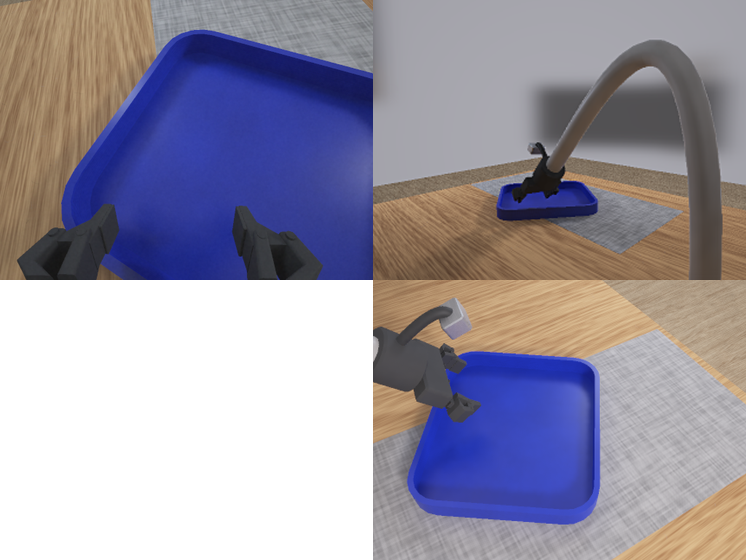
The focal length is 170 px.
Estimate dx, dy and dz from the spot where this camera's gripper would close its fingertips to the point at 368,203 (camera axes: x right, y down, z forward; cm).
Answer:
(16.9, 0.3, 3.3)

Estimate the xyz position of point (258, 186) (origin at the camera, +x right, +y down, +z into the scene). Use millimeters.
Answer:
(68, 44, 159)

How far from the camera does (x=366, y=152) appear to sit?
0.540 ft

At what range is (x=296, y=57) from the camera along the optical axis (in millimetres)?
181

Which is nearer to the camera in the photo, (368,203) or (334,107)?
(368,203)

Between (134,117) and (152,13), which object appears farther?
(152,13)

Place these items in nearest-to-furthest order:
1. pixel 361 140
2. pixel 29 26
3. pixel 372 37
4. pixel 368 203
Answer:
pixel 368 203 < pixel 361 140 < pixel 372 37 < pixel 29 26

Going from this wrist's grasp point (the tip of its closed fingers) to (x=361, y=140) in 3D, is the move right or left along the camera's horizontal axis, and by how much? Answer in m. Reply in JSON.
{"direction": "right", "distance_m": 0.185}

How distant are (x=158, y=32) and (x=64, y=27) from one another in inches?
6.33

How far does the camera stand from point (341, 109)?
0.184 m

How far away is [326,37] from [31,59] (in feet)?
1.394

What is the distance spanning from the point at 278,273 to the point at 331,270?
80mm

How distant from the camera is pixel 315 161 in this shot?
0.164m

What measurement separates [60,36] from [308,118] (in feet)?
1.216

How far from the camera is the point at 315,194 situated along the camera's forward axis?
0.501 ft

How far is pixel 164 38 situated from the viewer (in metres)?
0.249

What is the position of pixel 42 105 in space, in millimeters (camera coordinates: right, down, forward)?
(-185, -44, 215)

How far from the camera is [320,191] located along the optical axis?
15.4cm

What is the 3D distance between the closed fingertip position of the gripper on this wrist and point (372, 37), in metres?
0.340

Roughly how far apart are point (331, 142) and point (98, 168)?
23.7 centimetres

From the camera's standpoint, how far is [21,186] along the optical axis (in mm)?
176

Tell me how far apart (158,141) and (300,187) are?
0.476 feet

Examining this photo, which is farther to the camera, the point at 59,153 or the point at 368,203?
the point at 59,153

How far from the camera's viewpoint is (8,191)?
0.175m

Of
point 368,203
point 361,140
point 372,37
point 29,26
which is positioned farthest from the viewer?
point 29,26

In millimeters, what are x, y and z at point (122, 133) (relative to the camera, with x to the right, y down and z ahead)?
(-68, -7, 179)
